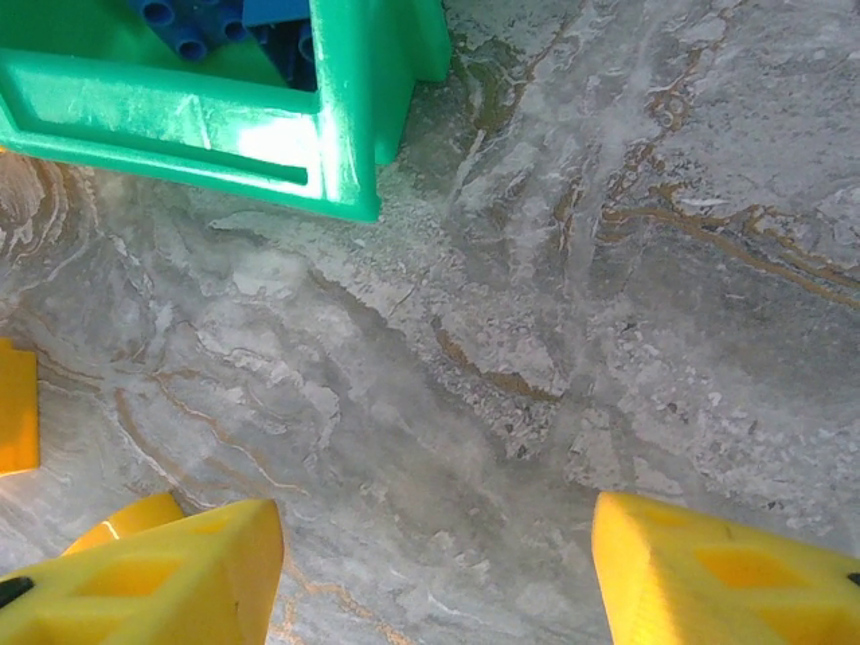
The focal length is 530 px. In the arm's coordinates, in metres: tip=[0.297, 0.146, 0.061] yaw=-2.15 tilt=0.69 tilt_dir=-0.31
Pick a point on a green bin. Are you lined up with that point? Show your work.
Green bin: pixel (163, 113)
Spot straight below the gripper: (475, 496)
Error right in the image ≈ -0.069 m
Error up in the image ≈ 0.096 m
Image right, in the arm's axes = (cos(yaw), sin(yaw)) = (cos(-2.15), sin(-2.15)) = (-0.547, -0.837)
Image up, in the arm's axes = (-sin(yaw), cos(yaw)) = (0.837, -0.547)
Move = error right × image right + error up × image up = -0.069 × (-0.547, -0.837) + 0.096 × (0.837, -0.547) = (0.118, 0.005) m
Goal = tip + move = (0.297, 0.146) + (0.118, 0.005) = (0.415, 0.151) m
Length of the move = √(0.118² + 0.005²) = 0.118 m
Lined up (within 0.02 m)? 0.118 ≥ 0.02, so no
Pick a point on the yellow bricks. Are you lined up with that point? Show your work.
Yellow bricks: pixel (15, 410)
Spot straight below the gripper: (475, 496)
Error right in the image ≈ -0.143 m
Error up in the image ≈ 0.026 m
Image right, in the arm's axes = (cos(yaw), sin(yaw)) = (cos(-2.15), sin(-2.15)) = (-0.547, -0.837)
Image up, in the arm's axes = (-sin(yaw), cos(yaw)) = (0.837, -0.547)
Move = error right × image right + error up × image up = -0.143 × (-0.547, -0.837) + 0.026 × (0.837, -0.547) = (0.100, 0.105) m
Goal = tip + move = (0.297, 0.146) + (0.100, 0.105) = (0.397, 0.251) m
Length of the move = √(0.100² + 0.105²) = 0.145 m
Lined up (within 0.02 m)? 0.145 ≥ 0.02, so no
